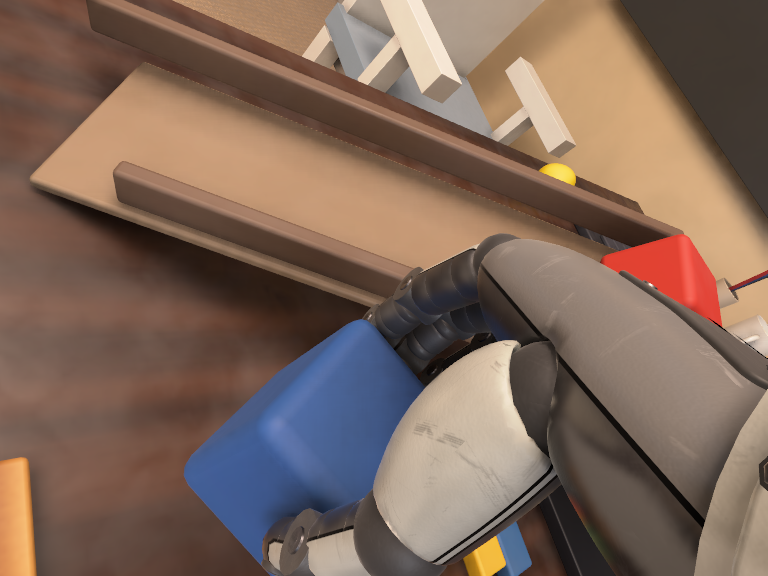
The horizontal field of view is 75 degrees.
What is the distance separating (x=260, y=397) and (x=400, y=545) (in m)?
0.078

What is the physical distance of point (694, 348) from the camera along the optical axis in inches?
2.50

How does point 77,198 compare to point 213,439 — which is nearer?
point 213,439

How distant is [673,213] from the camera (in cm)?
142.6

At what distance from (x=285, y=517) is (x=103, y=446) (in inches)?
6.35

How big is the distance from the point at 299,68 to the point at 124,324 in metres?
0.353

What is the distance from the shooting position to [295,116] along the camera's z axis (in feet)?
1.558

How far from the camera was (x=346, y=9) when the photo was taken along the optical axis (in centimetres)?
129.1

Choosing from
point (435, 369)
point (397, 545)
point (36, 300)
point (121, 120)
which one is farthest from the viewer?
point (121, 120)

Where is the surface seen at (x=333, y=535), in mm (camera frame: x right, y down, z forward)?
(-10, 49, 98)

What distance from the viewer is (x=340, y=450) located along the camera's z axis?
12.5 cm

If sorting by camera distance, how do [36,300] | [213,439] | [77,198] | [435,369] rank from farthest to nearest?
[77,198] → [36,300] → [435,369] → [213,439]

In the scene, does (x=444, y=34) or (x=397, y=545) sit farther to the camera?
(x=444, y=34)

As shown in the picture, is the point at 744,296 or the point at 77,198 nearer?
the point at 77,198

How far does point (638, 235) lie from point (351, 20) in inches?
45.75

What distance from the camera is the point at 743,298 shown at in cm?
130.5

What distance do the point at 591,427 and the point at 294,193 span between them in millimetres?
287

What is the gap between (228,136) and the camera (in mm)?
335

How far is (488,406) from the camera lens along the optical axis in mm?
75

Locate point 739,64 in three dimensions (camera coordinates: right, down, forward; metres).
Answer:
(0.911, -0.572, 1.274)

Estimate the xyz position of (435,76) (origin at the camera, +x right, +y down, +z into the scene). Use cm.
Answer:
(10.4, -42.7, 100.4)

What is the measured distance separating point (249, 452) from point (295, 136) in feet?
0.911

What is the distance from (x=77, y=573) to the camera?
0.214 metres
